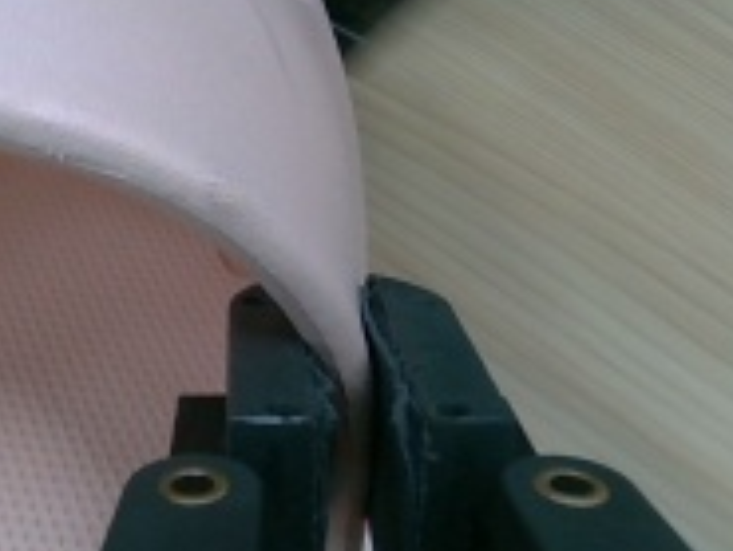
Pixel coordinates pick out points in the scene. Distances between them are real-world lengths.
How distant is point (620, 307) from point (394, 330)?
5.19 inches

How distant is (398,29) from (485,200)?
6.1 centimetres

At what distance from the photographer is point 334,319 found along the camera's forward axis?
92mm

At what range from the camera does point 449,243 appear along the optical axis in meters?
0.214

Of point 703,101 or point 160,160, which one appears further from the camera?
point 703,101

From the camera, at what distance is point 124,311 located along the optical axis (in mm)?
169

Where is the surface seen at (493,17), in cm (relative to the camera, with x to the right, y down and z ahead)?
(3.6, -7.4, 25.7)

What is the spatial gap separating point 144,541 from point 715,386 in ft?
0.567

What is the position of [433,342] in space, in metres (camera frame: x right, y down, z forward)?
(0.007, 0.007, 0.092)

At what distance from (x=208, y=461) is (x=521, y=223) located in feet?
0.519

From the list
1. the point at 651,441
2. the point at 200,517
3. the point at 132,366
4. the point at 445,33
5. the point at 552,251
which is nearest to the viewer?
the point at 200,517

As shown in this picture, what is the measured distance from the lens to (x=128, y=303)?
170 mm

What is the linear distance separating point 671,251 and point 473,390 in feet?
0.512

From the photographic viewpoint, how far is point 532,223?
221 mm

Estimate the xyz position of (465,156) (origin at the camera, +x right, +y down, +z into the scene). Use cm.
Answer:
(2.5, -3.1, 22.9)

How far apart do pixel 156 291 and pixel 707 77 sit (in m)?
0.173

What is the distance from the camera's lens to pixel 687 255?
225 mm

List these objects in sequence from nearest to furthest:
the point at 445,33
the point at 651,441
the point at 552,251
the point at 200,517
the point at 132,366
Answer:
the point at 200,517, the point at 132,366, the point at 651,441, the point at 552,251, the point at 445,33

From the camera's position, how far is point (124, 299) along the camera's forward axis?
17.0 cm

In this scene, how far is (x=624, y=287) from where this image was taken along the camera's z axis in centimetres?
21.6

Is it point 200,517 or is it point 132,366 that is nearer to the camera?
point 200,517

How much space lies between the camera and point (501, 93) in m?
0.242

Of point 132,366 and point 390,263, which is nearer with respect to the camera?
point 132,366
